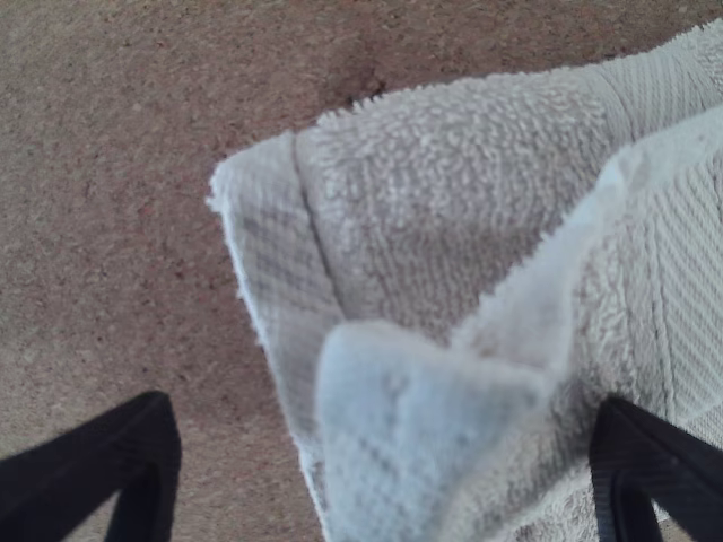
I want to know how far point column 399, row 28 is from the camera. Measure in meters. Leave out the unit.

0.112

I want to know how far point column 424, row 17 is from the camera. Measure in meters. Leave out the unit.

0.112

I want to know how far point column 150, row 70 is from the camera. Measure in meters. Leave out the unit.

0.111

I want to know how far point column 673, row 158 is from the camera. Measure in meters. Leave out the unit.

0.116

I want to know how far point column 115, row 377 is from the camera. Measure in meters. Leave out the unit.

0.122

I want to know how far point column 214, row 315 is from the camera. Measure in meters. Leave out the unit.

0.120

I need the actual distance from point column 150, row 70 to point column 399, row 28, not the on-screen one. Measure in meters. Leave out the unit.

0.051

